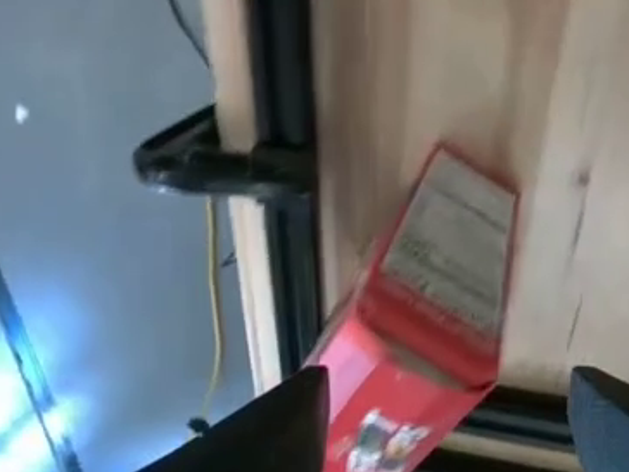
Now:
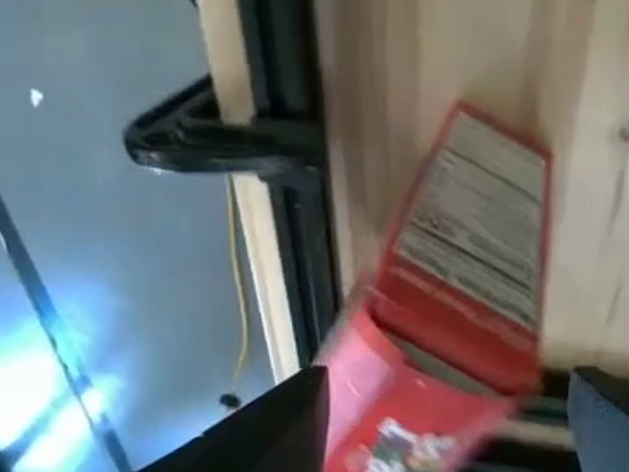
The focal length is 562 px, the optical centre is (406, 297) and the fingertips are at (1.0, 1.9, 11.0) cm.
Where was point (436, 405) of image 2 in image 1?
[414, 397]
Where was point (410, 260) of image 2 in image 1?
[393, 274]
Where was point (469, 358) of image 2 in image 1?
[441, 357]
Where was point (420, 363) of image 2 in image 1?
[401, 359]
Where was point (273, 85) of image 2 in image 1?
[274, 118]
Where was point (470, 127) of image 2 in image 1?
[449, 165]
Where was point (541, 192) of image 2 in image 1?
[509, 225]
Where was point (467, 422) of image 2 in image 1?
[439, 414]
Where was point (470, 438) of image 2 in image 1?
[442, 430]
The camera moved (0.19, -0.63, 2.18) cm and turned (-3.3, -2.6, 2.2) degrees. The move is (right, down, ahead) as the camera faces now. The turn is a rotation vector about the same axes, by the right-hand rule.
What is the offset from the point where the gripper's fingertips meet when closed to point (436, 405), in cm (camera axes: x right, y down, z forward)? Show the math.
In image 1: (414, 397)
Lens distortion: small
With the camera's turn undone = (414, 397) rotated by (3.3, 2.6, -2.2) degrees = (443, 363)
Shift in y = 363 − 405 = -42 px
Pixels from centre = 363 − 297 = 66 px
Depth = (focal length × move down − pixels from centre × move ahead) ÷ shift = (562 × (-0.63) − 66 × 2.18) ÷ (-42) = (-354.06 − 143.88) ÷ (-42) = -497.94 ÷ (-42) = 11.9 cm
Right of the camera = (x − centre x) × depth ÷ focal length = (436 − 406) × 11.9 ÷ 562 = 0.6 cm
Down from the camera = (y − centre y) × depth ÷ focal length = (405 − 297) × 11.9 ÷ 562 = 2.3 cm
Offset = (right, down, depth) − fingertips = (0.6, 2.3, 11.9) − (1.0, 1.9, 11.0) = (-0.4, 0.4, 0.9) cm
If I closed now, would that point be between the fingertips? maybe
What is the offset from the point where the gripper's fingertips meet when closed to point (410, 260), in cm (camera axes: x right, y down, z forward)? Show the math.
In image 1: (393, 274)
Lens distortion: small
With the camera's turn undone = (393, 274) rotated by (3.3, 2.6, -2.2) degrees = (417, 241)
Shift in y = 241 − 260 = -19 px
Pixels from centre = 241 − 297 = -56 px
Depth = (focal length × move down − pixels from centre × move ahead) ÷ shift = (562 × (-0.63) − (-56) × 2.18) ÷ (-19) = (-354.06 − (-122.08)) ÷ (-19) = -231.98 ÷ (-19) = 12.2 cm
Right of the camera = (x − centre x) × depth ÷ focal length = (410 − 406) × 12.2 ÷ 562 = 0.1 cm
Down from the camera = (y − centre y) × depth ÷ focal length = (260 − 297) × 12.2 ÷ 562 = -0.8 cm
Offset = (right, down, depth) − fingertips = (0.1, -0.8, 12.2) − (1.0, 1.9, 11.0) = (-0.9, -2.7, 1.2) cm
If I closed now, would that point be between the fingertips? no
